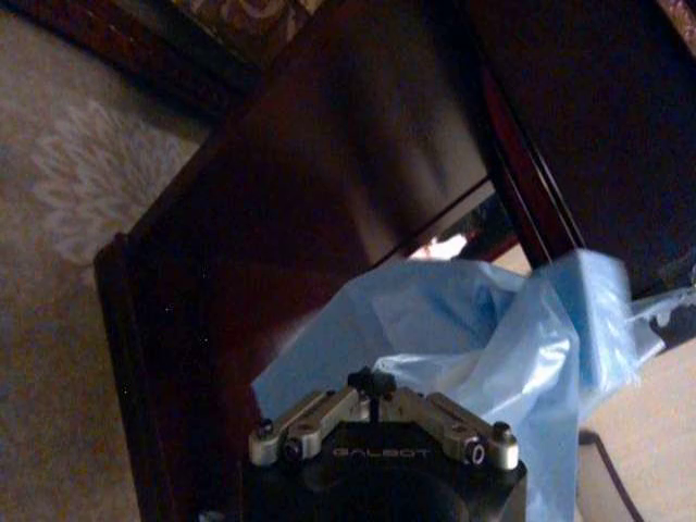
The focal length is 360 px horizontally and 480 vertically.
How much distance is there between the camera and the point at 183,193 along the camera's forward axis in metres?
0.570

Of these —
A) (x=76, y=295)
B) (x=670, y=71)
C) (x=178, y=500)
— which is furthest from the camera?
(x=76, y=295)

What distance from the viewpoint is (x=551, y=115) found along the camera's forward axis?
0.349m

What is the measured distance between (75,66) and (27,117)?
0.532ft

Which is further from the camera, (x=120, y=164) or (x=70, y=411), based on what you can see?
(x=120, y=164)

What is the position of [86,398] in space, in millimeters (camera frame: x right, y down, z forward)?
(-415, 156, 549)

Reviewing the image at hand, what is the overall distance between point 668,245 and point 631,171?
0.057 metres

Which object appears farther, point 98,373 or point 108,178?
point 108,178

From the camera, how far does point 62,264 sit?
0.589 metres

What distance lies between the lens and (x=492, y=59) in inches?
14.66

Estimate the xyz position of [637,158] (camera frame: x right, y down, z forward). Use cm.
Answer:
(25.8, -7.3, 31.8)

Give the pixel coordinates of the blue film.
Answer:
(457, 327)

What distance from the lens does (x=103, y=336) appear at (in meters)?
0.605

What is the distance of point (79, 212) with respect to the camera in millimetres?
642

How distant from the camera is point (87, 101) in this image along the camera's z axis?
2.409 ft

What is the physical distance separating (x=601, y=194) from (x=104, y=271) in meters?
0.727

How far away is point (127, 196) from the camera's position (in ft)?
2.426

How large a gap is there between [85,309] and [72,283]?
3.9 cm
